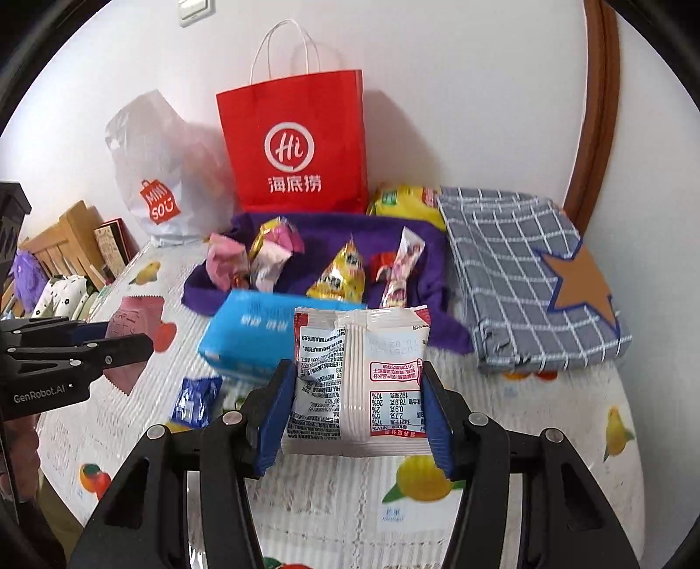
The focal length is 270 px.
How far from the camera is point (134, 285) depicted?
385 millimetres

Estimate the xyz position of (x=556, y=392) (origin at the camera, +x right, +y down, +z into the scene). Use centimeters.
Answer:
(22.6, 10.6, 22.7)

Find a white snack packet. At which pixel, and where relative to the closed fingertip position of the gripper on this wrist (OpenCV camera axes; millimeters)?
(359, 372), offset (1, -7, -24)

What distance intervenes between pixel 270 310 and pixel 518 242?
375 mm

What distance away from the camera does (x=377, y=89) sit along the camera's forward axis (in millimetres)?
374

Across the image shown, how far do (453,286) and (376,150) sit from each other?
299mm

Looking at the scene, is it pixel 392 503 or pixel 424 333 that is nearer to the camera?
pixel 424 333

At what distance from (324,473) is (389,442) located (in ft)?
0.476

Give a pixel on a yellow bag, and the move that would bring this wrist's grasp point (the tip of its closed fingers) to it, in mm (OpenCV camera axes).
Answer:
(407, 199), offset (89, -205, 310)

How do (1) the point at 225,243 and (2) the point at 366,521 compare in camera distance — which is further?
(1) the point at 225,243

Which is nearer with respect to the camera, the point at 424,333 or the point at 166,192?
the point at 424,333

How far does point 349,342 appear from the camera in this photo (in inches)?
4.52

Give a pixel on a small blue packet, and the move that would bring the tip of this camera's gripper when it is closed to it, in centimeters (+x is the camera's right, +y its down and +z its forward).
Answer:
(197, 401), offset (-16.0, 6.7, 9.5)

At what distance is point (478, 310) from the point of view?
26.8cm

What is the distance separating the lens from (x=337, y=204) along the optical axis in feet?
1.384

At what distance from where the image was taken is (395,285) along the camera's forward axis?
1.031ft

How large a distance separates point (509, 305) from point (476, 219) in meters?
0.186

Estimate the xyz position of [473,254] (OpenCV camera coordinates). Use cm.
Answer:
(14.8, -5.5, 31.4)

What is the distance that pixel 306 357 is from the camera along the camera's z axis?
4.48 inches

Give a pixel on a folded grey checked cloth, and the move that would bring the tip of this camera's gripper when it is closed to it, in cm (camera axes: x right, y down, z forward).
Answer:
(525, 272), offset (24.3, -7.4, 20.3)

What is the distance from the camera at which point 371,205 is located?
0.443 m
